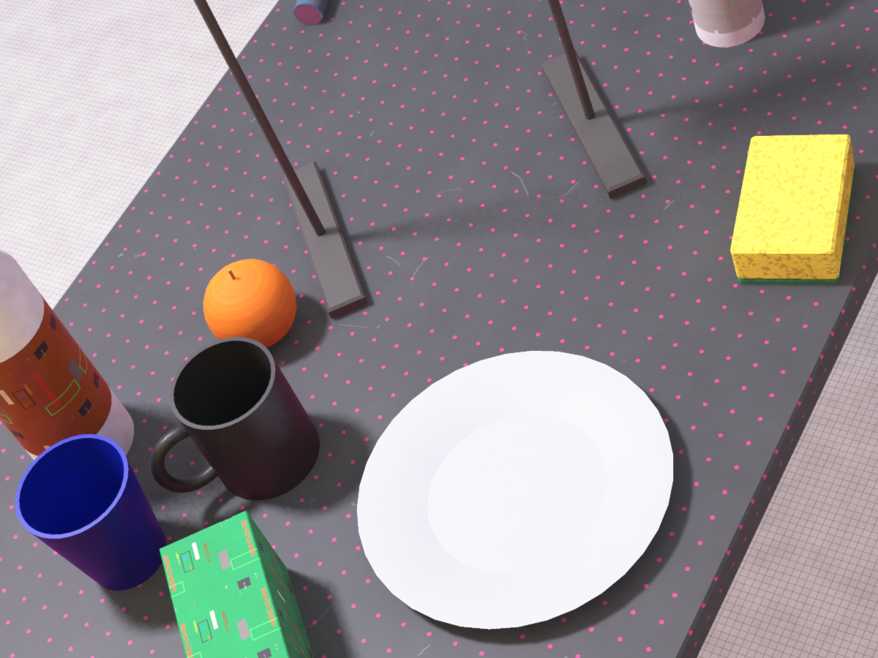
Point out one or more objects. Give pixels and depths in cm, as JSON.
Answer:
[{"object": "sponge", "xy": [794, 210], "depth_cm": 122.6}, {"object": "cup", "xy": [83, 496], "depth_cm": 124.5}]

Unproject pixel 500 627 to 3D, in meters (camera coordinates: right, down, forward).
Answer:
(0.039, 0.188, 1.117)

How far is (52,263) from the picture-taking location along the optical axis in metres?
2.819

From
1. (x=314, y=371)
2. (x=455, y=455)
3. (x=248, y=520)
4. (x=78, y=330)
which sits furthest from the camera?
(x=78, y=330)

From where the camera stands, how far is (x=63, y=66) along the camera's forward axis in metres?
3.122

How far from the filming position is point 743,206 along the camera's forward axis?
1.241 m

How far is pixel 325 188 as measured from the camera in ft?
4.633

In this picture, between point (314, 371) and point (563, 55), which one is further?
point (563, 55)

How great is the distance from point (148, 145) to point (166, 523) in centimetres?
174.2

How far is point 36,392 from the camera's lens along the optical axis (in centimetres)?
122.7

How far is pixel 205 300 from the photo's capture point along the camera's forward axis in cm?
131.5

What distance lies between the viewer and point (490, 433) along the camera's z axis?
122.6 centimetres

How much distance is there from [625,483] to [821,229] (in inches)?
8.78

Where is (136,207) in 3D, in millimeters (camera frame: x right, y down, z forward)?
(-253, -102, 1479)

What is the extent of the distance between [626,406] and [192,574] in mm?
309

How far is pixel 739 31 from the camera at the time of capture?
54.39 inches

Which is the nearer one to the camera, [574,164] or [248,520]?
[248,520]
